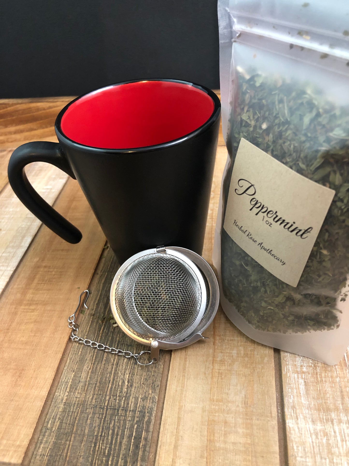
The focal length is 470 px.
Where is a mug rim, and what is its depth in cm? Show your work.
Pixel: (145, 147)
Edges: (56, 132), (219, 108)
Apparent span = sqrt((219 - 56)**2 + (132 - 108)**2) = 165 px
Physical span ~ 7.7 cm
Depth = focal length * physical span / apparent span = 470 * 7.7 / 165 = 21.9 cm
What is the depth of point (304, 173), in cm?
19.6
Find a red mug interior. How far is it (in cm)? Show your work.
Pixel: (136, 114)
Edges: (60, 124), (212, 104)
Apparent span = sqrt((212 - 60)**2 + (124 - 104)**2) = 153 px
Physical span ~ 8.8 cm
Depth = focal length * physical span / apparent span = 470 * 8.8 / 153 = 27.0 cm
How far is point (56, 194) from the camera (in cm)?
35.5
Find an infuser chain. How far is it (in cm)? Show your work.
Pixel: (100, 344)
Edges: (69, 316), (149, 365)
Apparent span = sqrt((149 - 69)**2 + (365 - 316)**2) = 94 px
Physical span ~ 5.0 cm
Depth = focal length * physical span / apparent span = 470 * 5.0 / 94 = 25.0 cm
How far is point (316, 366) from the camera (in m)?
0.234
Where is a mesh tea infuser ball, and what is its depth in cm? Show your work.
Pixel: (163, 299)
Edges: (89, 345), (211, 269)
Apparent span = sqrt((211 - 89)**2 + (345 - 269)**2) = 144 px
Physical span ~ 7.8 cm
Depth = focal length * physical span / apparent span = 470 * 7.8 / 144 = 25.5 cm
